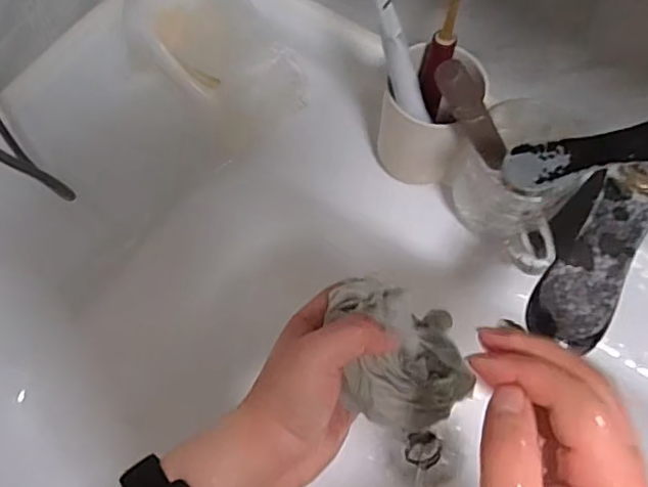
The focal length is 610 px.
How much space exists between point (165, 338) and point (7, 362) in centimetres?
12.3

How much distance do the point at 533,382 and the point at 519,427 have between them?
22 mm

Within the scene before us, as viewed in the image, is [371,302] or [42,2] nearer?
[371,302]

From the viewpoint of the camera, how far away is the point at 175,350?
0.532 meters

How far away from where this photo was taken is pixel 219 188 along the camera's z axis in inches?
21.26

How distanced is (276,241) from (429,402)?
0.264m

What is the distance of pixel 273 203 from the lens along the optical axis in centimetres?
56.4

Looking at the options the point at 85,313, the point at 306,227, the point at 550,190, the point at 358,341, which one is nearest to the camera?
the point at 358,341

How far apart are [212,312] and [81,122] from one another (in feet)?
0.651

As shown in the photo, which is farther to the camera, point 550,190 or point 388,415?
point 550,190

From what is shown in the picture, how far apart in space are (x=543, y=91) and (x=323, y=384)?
0.942 ft

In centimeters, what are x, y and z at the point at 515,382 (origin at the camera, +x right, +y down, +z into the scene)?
(8.0, 5.8, 25.4)

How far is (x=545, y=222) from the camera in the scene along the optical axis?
0.420m

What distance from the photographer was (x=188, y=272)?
21.14 inches

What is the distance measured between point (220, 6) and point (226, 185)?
0.492ft

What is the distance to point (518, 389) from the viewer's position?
0.824 feet

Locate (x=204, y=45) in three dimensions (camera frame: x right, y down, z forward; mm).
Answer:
(-97, -160, 492)

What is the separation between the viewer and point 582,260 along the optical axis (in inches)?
12.97

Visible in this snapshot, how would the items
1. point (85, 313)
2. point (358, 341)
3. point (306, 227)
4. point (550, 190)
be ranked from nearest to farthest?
point (358, 341) → point (550, 190) → point (85, 313) → point (306, 227)

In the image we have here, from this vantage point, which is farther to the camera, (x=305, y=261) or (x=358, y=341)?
(x=305, y=261)

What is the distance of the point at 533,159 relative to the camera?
308mm

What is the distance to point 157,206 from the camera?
0.513 meters

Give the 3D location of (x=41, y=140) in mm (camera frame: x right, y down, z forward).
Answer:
(-238, -86, 510)
